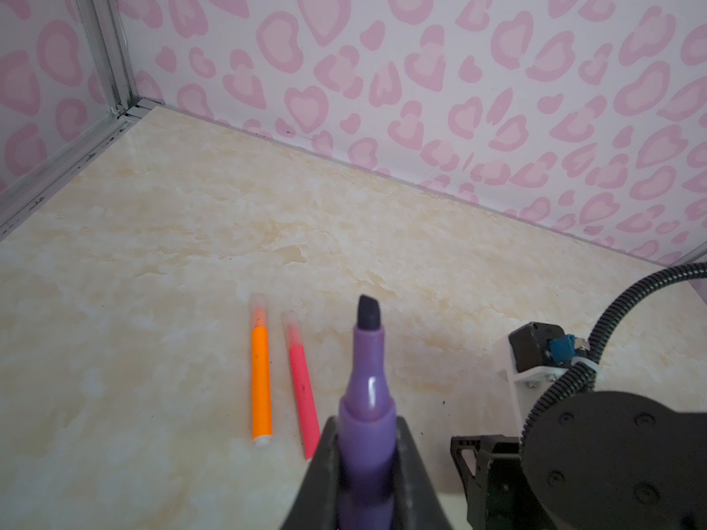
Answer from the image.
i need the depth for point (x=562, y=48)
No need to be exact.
Looks like 0.42 metres.
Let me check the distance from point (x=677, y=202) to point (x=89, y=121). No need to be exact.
Around 1.06 metres.
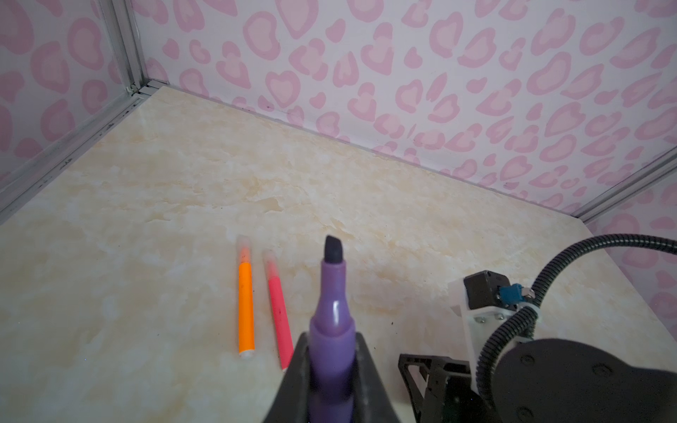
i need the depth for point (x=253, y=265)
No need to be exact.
Looks like 0.31 metres.
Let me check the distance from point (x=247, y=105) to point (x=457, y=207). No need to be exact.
Around 0.52 metres.
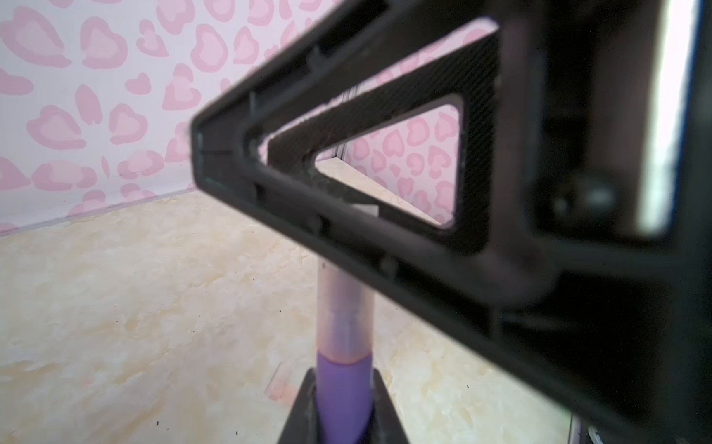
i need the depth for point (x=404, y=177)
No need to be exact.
Looks like 0.82 metres.
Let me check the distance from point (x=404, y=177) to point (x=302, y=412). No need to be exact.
Around 0.79 metres.
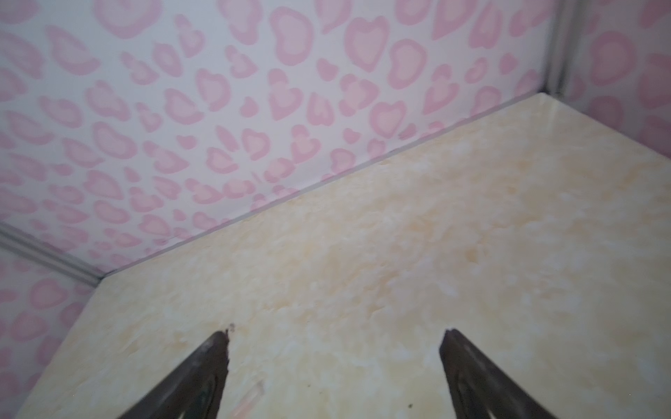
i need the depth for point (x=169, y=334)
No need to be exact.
Looks like 0.42 metres.
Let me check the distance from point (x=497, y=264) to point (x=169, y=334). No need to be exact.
Around 0.53 metres.
